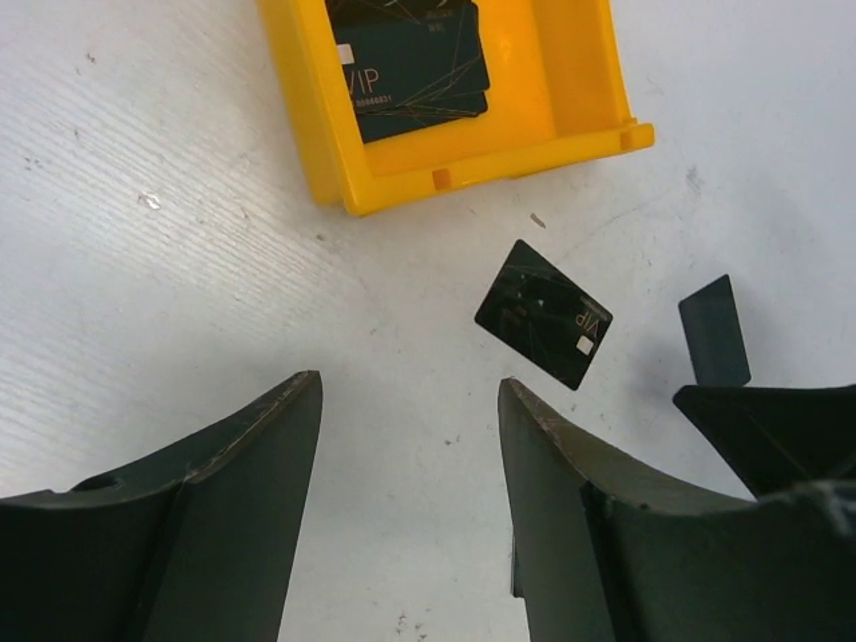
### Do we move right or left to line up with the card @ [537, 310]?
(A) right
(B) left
(A)

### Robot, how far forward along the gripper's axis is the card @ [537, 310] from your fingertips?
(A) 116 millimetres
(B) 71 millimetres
(A)

